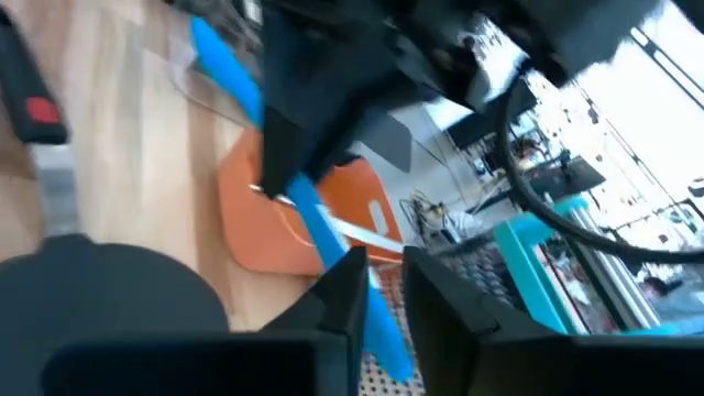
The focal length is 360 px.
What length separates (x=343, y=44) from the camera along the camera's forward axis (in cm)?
11.5

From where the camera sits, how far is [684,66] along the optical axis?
3457 millimetres

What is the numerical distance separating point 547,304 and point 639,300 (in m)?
0.062

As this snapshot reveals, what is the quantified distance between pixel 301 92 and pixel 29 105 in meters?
0.199

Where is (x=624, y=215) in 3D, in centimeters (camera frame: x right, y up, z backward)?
(269.2, -15.7, -351.4)

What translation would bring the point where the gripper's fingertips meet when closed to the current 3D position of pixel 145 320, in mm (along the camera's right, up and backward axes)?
(-131, -52, -98)

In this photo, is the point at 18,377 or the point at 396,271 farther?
the point at 396,271

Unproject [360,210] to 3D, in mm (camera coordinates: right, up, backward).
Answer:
(10, -15, -458)

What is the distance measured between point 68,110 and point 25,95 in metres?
0.041

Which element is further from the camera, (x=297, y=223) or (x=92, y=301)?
(x=297, y=223)

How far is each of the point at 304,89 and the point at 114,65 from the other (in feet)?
0.918

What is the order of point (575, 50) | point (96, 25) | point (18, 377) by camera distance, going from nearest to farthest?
point (575, 50) → point (18, 377) → point (96, 25)

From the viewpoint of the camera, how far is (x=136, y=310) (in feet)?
0.686

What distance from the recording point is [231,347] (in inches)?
1.36

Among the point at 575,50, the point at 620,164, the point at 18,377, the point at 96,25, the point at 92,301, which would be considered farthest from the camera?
the point at 620,164

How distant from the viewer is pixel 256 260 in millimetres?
301

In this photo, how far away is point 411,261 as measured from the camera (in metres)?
0.091

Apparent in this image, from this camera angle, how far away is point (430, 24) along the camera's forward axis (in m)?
0.127

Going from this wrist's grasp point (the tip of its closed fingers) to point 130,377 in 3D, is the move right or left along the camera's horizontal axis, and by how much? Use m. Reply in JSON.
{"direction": "left", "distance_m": 0.033}

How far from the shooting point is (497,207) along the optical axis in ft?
12.194

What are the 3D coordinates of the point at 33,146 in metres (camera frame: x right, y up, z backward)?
(-0.190, 0.031, -0.212)

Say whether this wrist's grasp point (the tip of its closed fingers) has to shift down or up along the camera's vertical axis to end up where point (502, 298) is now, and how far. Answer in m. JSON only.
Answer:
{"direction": "down", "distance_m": 0.053}

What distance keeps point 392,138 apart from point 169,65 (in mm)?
268

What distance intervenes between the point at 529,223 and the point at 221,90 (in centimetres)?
35.3

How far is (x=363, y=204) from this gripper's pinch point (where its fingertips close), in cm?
35.0

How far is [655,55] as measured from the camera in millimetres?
3634

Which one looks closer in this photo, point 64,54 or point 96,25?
point 64,54
